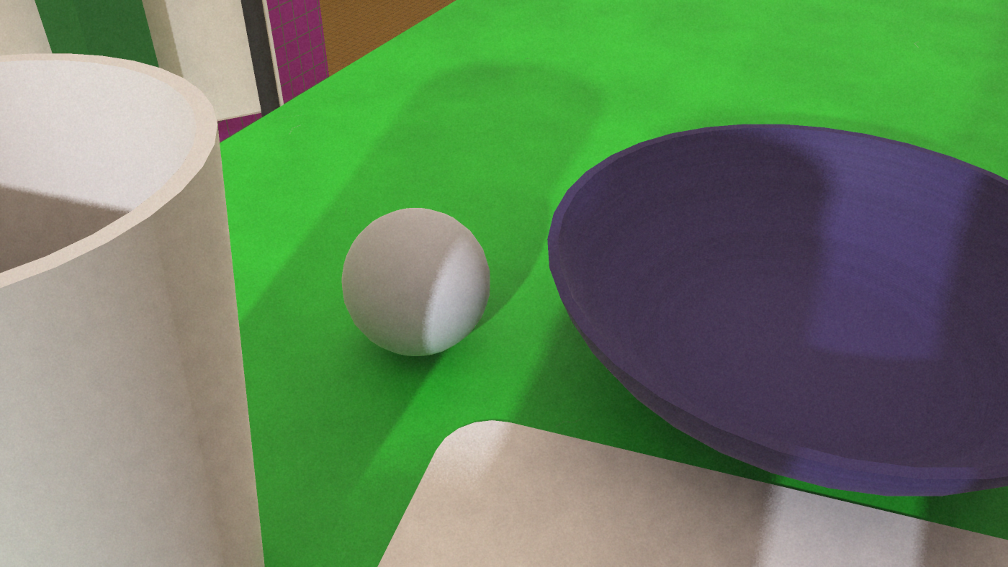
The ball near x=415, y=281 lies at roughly 22.5 cm from the camera.
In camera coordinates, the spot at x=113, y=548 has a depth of 13.0 cm.
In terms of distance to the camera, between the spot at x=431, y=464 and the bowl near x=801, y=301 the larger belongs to the bowl near x=801, y=301.
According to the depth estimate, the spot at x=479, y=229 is 30.7 cm from the camera.
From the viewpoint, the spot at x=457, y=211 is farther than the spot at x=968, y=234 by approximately 5.3 cm.
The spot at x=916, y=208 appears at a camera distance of 27.5 cm.
